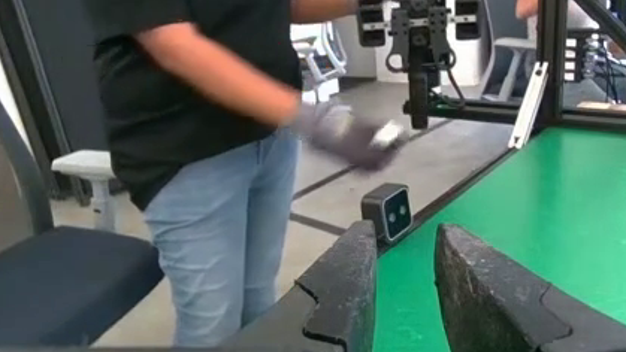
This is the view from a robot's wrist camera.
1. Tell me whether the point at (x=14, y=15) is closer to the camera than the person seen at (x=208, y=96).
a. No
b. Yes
a.
